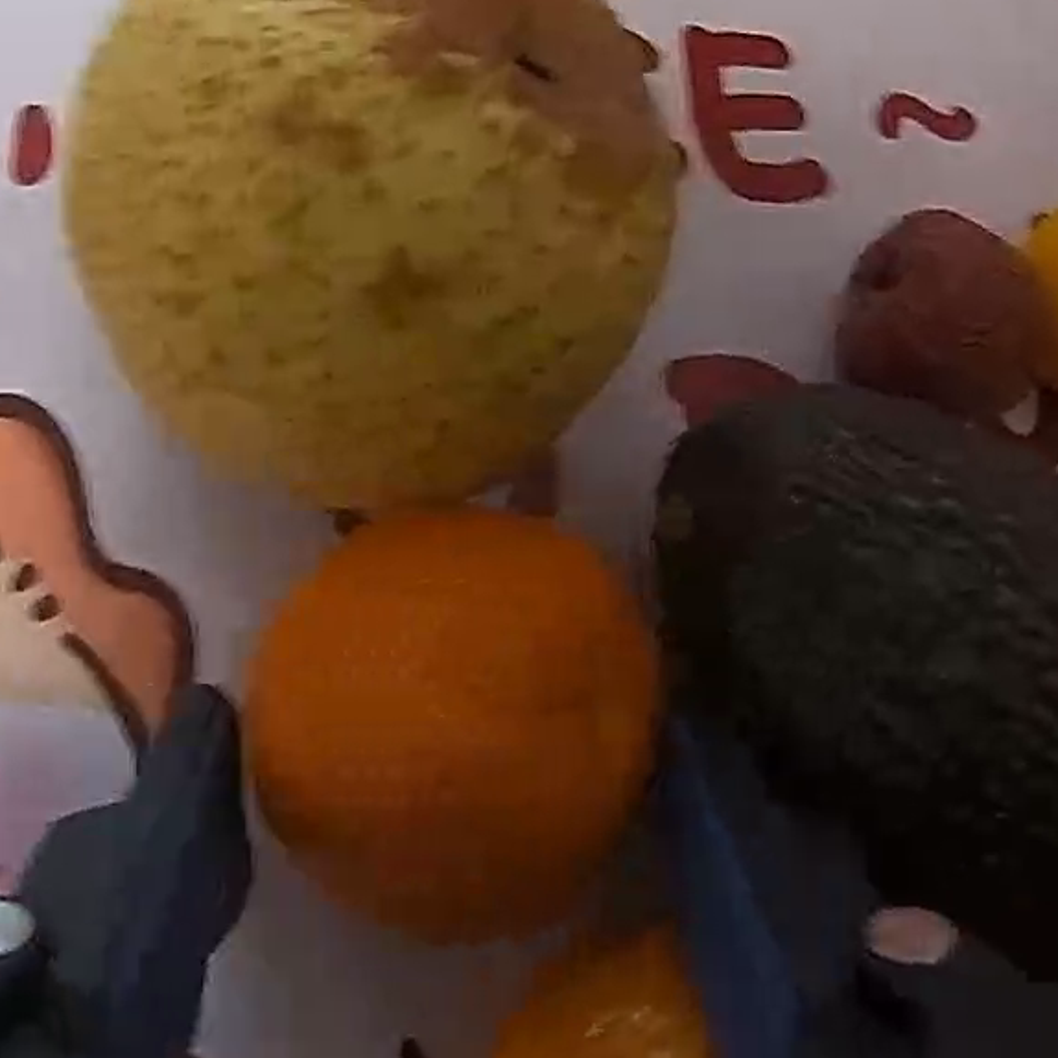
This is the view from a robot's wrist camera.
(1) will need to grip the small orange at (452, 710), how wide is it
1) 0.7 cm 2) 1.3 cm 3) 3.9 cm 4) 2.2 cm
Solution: 3
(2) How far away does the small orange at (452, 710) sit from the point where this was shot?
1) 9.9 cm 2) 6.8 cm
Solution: 1
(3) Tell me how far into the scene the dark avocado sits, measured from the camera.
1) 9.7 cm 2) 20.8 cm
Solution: 1
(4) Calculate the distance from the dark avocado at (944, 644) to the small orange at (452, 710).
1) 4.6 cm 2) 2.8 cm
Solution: 1
